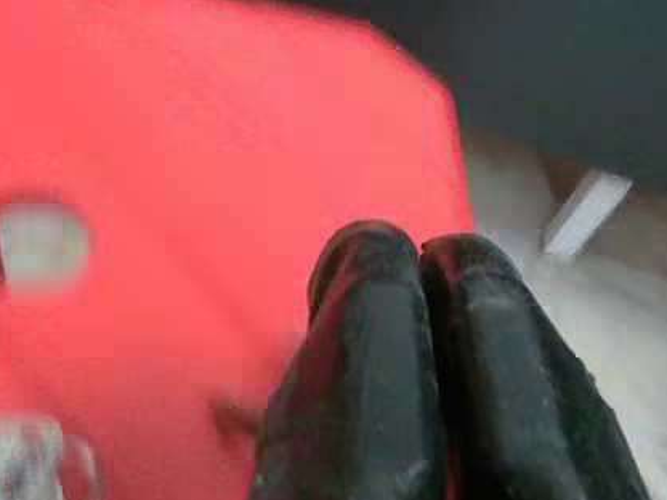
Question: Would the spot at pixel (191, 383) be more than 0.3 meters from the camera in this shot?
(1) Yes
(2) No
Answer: 2

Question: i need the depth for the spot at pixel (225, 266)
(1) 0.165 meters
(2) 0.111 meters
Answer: 1

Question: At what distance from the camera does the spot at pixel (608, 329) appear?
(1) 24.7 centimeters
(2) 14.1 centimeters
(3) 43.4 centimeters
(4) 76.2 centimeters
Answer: 4

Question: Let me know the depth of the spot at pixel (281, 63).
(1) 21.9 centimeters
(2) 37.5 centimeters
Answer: 1

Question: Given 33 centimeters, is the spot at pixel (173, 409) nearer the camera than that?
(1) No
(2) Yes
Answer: 2

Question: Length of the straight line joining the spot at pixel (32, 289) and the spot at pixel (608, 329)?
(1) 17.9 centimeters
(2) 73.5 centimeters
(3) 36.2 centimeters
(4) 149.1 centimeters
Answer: 2

